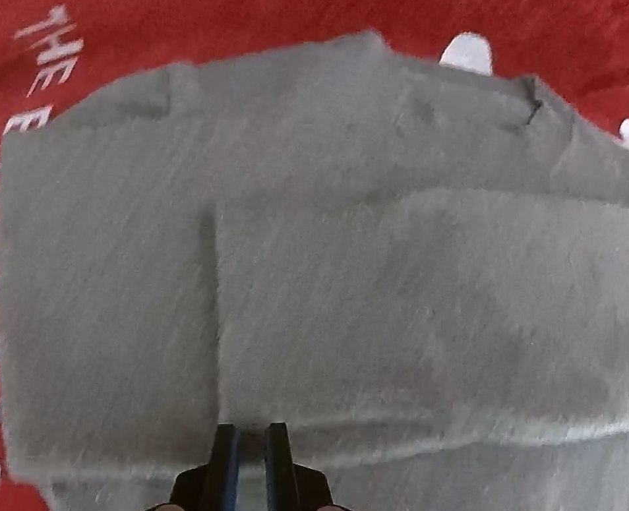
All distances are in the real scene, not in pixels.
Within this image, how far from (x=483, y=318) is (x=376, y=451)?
7.3 cm

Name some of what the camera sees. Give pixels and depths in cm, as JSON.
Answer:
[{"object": "grey garment", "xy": [382, 252], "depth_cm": 16.5}]

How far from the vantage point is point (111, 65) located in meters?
0.191

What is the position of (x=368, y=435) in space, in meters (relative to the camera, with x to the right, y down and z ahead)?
(0.021, 0.064, 0.137)

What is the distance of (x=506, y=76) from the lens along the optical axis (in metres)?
0.256

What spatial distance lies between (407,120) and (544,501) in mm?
197

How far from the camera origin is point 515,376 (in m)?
0.158

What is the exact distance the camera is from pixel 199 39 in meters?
0.204

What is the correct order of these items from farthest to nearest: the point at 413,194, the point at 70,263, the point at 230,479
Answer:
the point at 413,194, the point at 70,263, the point at 230,479

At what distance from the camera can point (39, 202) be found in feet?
0.490

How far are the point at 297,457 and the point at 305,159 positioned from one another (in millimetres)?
123

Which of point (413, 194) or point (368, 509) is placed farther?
point (413, 194)

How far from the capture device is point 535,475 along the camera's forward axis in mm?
147

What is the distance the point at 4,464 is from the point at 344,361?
14.5 cm

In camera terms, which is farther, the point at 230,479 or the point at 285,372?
the point at 285,372

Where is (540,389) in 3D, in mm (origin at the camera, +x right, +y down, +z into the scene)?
(105, 54, 158)

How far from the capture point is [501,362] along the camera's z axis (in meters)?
0.158

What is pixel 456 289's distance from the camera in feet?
0.542
